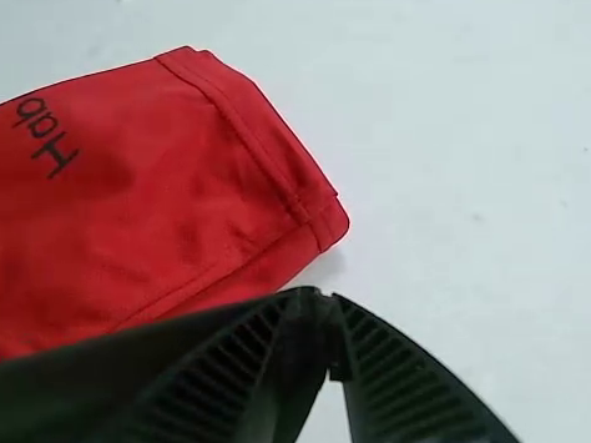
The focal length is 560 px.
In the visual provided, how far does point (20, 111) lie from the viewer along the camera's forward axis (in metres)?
0.266

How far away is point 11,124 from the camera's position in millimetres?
263

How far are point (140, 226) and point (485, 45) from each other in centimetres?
22.7

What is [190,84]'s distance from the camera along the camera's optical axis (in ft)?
0.870

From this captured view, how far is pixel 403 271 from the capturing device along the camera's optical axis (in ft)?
0.827

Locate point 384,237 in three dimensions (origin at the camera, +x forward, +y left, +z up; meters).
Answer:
(0.261, -0.042, -0.008)

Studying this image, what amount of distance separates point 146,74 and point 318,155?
91 millimetres

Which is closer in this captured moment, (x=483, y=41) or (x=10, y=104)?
(x=10, y=104)

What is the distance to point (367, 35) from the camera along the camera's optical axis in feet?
1.089

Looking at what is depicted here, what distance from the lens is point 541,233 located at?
0.859 ft

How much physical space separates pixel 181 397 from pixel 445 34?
299 millimetres

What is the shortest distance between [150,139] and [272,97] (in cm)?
8.3

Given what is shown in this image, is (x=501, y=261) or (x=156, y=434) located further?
(x=501, y=261)

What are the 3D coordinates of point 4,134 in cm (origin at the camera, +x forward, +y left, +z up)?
(26.1, 12.7, 3.8)

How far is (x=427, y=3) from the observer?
1.140 ft

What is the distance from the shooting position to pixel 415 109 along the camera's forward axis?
302 mm

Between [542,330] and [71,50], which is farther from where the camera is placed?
[71,50]
